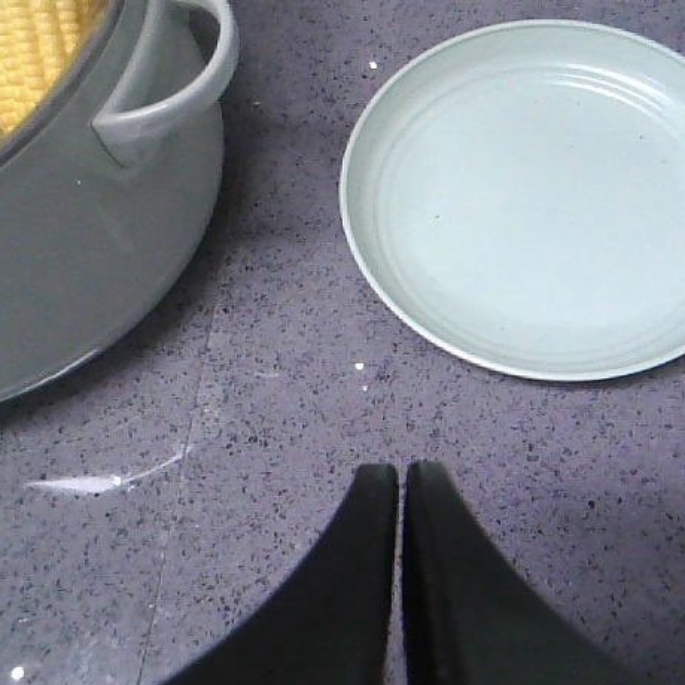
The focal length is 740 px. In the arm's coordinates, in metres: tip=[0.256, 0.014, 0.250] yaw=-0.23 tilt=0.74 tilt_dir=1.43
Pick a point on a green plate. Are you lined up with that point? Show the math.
Green plate: at (560, 195)
Where the gripper would land if lowered straight down: (427, 578)
Gap right in the picture ≈ 0.063 m
Gap up in the picture ≈ 0.176 m
Picture right, in the arm's axes = (cos(yaw), sin(yaw)) = (cos(-0.23), sin(-0.23)) = (0.974, -0.228)
Picture up, in the arm's axes = (-sin(yaw), cos(yaw)) = (0.228, 0.974)
Move = gap right × picture right + gap up × picture up = 0.063 × (0.974, -0.228) + 0.176 × (0.228, 0.974) = (0.101, 0.157) m
Target = tip + move = (0.256, 0.014) + (0.101, 0.157) = (0.357, 0.171) m
Length of the move = √(0.101² + 0.157²) = 0.187 m
Lined up (within 0.02 m)? 0.187 ≥ 0.02, so no
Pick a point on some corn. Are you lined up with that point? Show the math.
Corn: at (9, 57)
Where the gripper would land if lowered straight down: (427, 578)
Gap right in the picture ≈ -0.148 m
Gap up in the picture ≈ 0.171 m
Picture right, in the arm's axes = (cos(yaw), sin(yaw)) = (cos(-0.23), sin(-0.23)) = (0.974, -0.228)
Picture up, in the arm's axes = (-sin(yaw), cos(yaw)) = (0.228, 0.974)
Move = gap right × picture right + gap up × picture up = -0.148 × (0.974, -0.228) + 0.171 × (0.228, 0.974) = (-0.105, 0.200) m
Target = tip + move = (0.256, 0.014) + (-0.105, 0.200) = (0.151, 0.214) m
Length of the move = √((-0.105)² + 0.200²) = 0.226 m
Lined up (within 0.02 m)? 0.226 ≥ 0.02, so no
